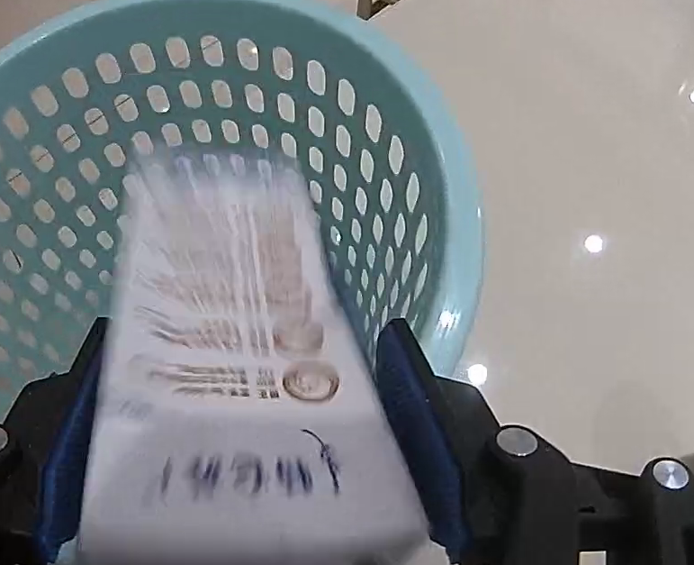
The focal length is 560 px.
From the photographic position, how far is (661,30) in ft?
1.89

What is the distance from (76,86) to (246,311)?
0.785ft

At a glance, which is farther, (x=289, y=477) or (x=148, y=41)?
(x=148, y=41)

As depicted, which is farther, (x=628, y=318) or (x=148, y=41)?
(x=628, y=318)

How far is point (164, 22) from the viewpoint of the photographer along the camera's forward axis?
0.26 m

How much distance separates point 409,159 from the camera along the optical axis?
9.03 inches

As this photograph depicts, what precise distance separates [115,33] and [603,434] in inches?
16.80

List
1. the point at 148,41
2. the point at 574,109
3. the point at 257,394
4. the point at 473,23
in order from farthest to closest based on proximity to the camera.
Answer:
1. the point at 473,23
2. the point at 574,109
3. the point at 148,41
4. the point at 257,394

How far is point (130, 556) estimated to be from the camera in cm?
7.1

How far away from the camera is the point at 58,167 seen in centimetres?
29.4

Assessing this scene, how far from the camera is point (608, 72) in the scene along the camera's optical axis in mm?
540

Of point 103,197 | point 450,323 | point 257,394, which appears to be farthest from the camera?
point 103,197

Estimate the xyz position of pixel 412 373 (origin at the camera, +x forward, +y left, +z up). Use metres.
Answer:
(0.101, -0.012, -0.017)

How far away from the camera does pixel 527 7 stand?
581 millimetres

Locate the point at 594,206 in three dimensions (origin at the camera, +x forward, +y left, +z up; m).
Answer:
(0.467, -0.227, 0.060)

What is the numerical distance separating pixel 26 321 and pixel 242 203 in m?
0.26

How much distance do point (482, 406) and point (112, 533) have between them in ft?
0.21

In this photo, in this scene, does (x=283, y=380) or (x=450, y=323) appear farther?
(x=450, y=323)

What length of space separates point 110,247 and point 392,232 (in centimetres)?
20.3

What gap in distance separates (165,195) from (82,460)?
5.8cm

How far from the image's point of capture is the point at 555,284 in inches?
17.15

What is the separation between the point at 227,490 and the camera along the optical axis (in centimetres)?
8.0

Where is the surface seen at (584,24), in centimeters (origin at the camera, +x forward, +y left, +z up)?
(57.2, -29.8, 29.1)
